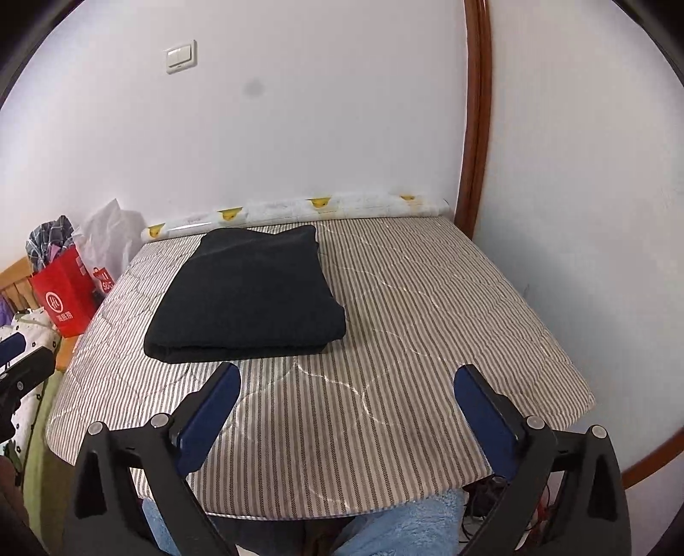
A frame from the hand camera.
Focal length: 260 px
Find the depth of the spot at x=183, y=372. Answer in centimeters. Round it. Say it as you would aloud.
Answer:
Thirty centimetres
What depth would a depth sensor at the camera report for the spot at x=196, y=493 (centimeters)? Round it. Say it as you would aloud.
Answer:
Eighteen centimetres
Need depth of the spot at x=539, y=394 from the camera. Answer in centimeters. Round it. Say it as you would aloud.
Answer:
Twenty-seven centimetres
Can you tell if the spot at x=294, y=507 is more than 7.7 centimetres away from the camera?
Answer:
Yes
